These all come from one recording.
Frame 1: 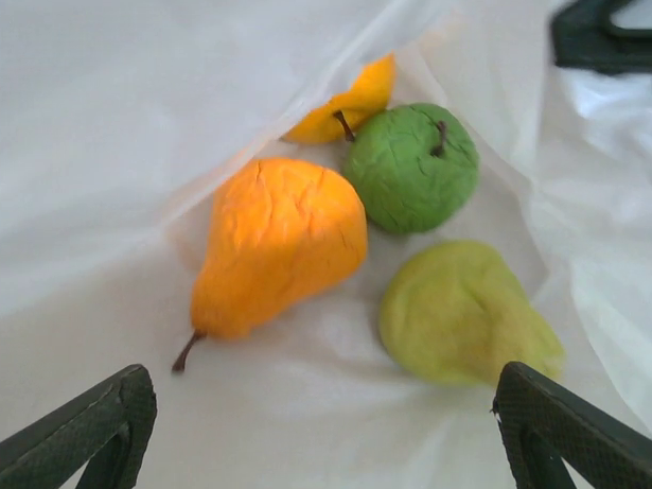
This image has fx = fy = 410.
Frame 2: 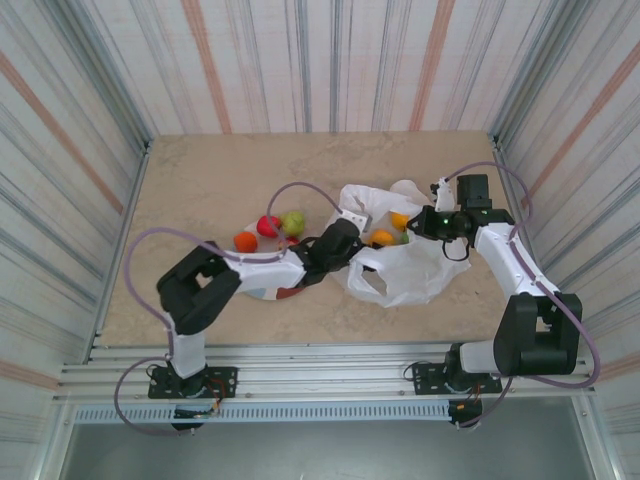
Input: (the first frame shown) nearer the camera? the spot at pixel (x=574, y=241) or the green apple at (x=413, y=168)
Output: the green apple at (x=413, y=168)
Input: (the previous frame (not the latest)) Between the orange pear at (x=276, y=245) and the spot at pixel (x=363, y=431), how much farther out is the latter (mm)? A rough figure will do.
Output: 30 millimeters
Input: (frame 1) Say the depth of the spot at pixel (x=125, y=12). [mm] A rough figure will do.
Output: 244 millimeters
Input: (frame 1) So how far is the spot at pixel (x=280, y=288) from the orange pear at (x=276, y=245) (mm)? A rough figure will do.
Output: 19 millimeters
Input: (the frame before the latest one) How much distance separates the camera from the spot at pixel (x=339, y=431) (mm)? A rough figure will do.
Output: 188 millimeters
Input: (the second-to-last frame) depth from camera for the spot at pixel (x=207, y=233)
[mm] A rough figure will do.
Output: 204 millimeters
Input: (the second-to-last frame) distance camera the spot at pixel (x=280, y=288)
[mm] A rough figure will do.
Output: 168 millimeters
